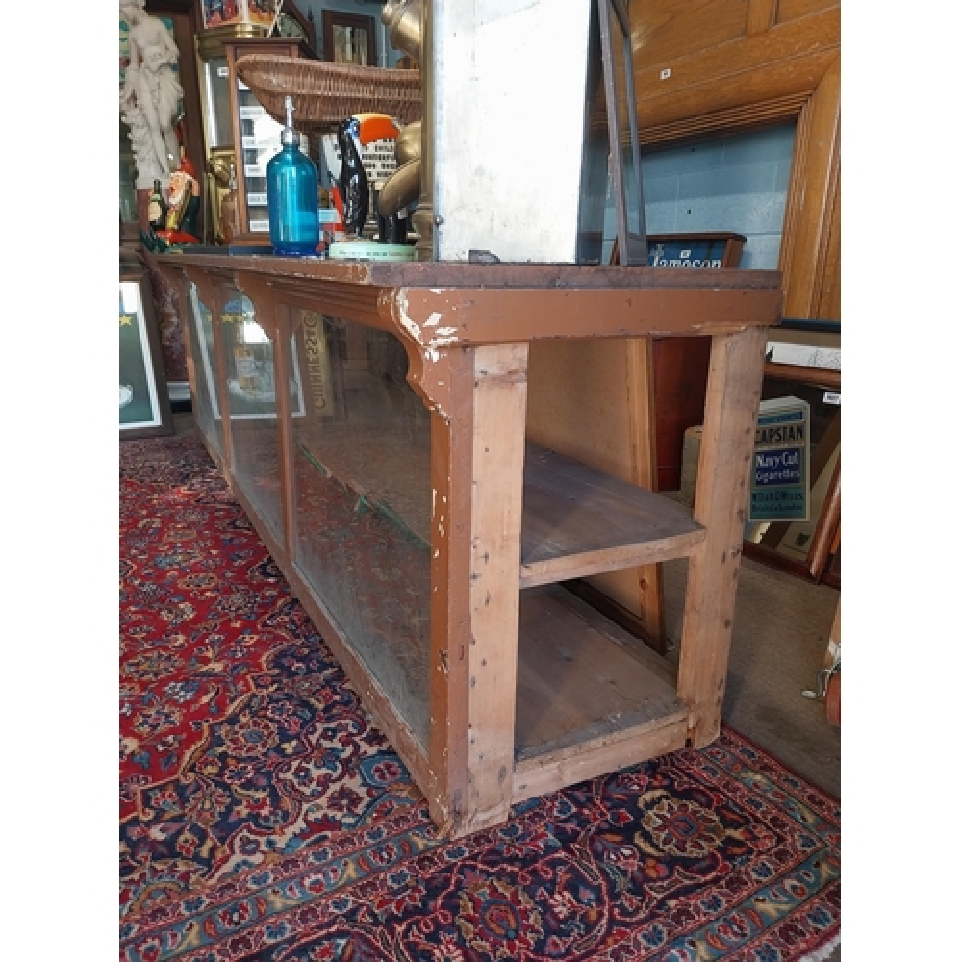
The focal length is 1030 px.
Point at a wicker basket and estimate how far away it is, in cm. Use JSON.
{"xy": [329, 89], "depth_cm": 236.4}
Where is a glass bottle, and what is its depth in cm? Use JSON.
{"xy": [293, 195], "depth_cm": 207.8}
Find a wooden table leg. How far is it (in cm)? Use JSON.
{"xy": [476, 583], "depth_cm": 154.0}
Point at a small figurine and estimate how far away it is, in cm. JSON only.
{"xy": [354, 166], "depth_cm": 210.0}
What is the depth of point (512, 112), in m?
1.632
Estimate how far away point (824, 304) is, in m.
2.481
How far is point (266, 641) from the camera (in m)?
2.226
